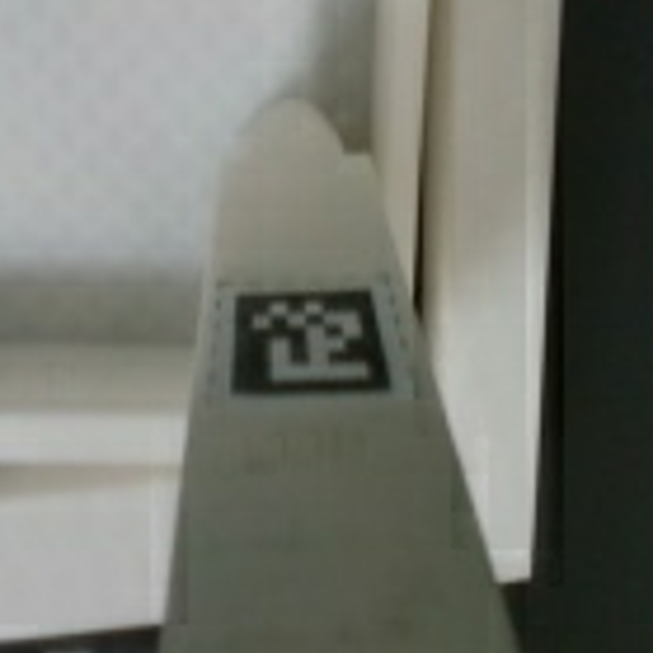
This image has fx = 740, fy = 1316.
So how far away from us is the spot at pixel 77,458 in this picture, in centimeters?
The depth is 16.1 centimeters.
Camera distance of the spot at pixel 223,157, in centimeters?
About 17.8 centimeters.
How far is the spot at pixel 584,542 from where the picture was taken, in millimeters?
The camera is 209 millimeters from the spot at pixel 584,542.
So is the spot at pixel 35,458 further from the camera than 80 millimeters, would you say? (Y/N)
Y.
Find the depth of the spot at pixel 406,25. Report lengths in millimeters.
Approximately 153 millimeters.
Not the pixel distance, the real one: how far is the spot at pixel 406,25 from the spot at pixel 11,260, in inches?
3.9 inches
